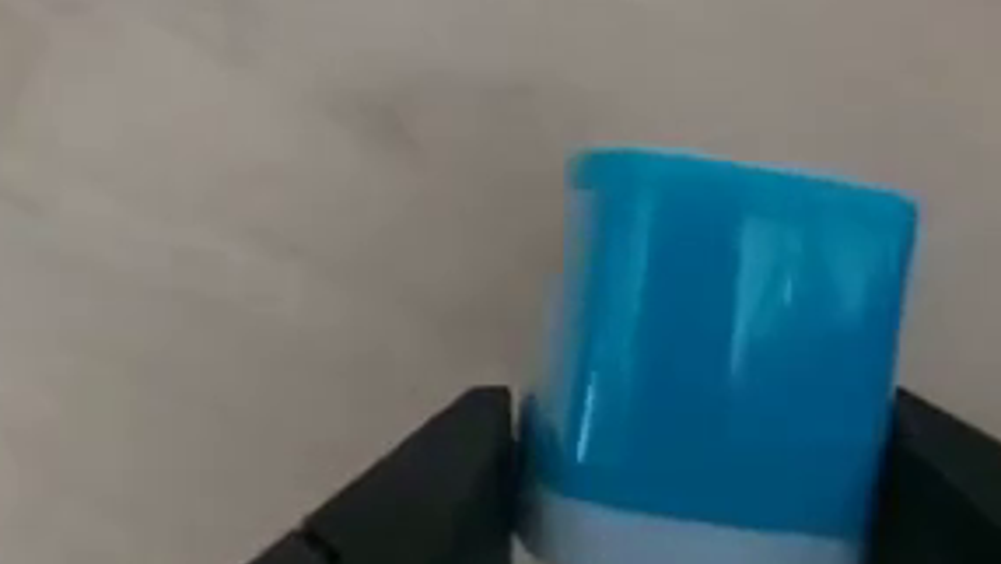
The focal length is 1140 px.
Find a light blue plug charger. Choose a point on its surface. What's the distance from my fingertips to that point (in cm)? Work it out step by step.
Where the fingertips would meet: pixel (677, 428), depth ≈ 10.9 cm
Light blue plug charger: pixel (708, 411), depth ≈ 9.3 cm
Forward = object depth - fingertip depth = 9.3 - 10.9 = -1.6 cm
Right of the fingertips ≈ 0.1 cm
Down from the fingertips ≈ -0.4 cm
Distance = √(forward² + right² + down²) = √((-1.6)² + 0.1² + (-0.4)²) = 1.7 cm
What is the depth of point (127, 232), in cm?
12.5
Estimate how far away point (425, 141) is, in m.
0.128
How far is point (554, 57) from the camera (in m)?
0.130
